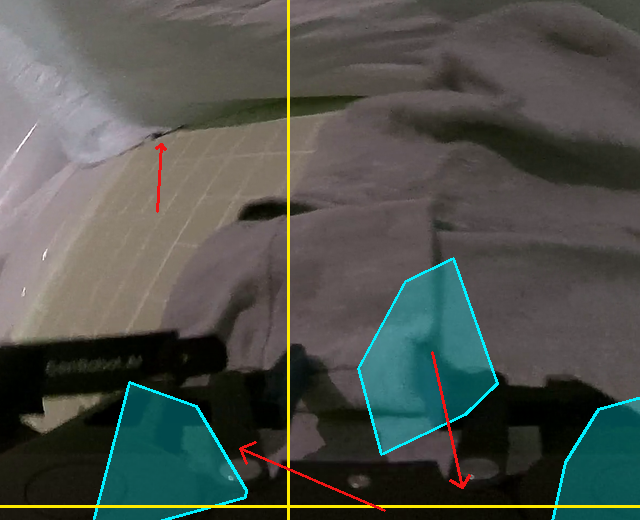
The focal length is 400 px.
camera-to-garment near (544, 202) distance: 6 in
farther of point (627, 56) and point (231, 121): point (231, 121)
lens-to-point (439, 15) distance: 9 in
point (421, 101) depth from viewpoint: 7 in
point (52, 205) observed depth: 19 in
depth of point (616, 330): 5 in
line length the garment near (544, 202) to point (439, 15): 6 in
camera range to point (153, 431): 3 in
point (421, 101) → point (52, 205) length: 21 in
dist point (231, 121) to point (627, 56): 13 in
